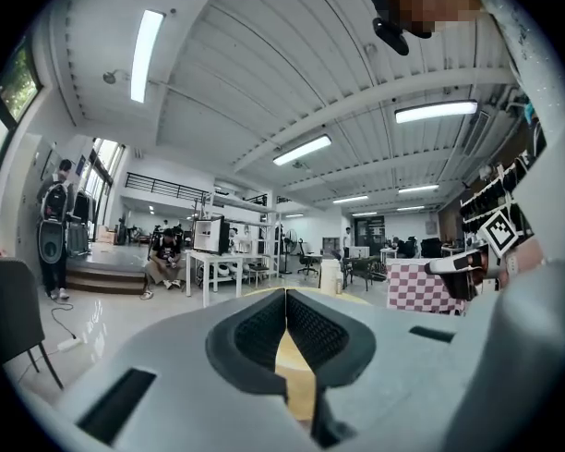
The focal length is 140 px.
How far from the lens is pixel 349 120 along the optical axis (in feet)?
5.872

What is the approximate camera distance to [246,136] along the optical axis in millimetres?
2318

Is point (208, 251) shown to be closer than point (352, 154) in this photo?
Yes

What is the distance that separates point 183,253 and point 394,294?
3554 mm

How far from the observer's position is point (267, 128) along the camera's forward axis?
2.113 meters

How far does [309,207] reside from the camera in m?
5.065

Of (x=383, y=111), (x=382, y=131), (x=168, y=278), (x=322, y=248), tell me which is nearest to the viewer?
(x=383, y=111)

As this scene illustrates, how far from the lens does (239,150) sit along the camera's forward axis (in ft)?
8.990

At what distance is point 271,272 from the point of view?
11.642ft

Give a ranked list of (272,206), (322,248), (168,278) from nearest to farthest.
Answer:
1. (168,278)
2. (272,206)
3. (322,248)

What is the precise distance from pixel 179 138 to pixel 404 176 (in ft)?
18.721

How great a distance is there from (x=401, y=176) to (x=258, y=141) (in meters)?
3.950

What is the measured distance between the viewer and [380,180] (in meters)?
3.619

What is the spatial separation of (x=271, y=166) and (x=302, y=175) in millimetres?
942

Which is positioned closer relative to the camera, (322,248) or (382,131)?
(382,131)

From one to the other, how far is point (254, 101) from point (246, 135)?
0.796 meters

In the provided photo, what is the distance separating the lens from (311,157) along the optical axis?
2.947 metres

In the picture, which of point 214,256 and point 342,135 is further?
point 342,135

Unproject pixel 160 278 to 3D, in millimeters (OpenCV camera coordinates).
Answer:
(-2189, 958, 1946)

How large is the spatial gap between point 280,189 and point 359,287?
11.966 ft

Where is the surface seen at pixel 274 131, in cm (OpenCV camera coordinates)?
(-14.2, -168.9, 220.1)

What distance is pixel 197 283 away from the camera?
242.1 cm

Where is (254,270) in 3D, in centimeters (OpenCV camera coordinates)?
(-56.6, 89.5, 270.9)
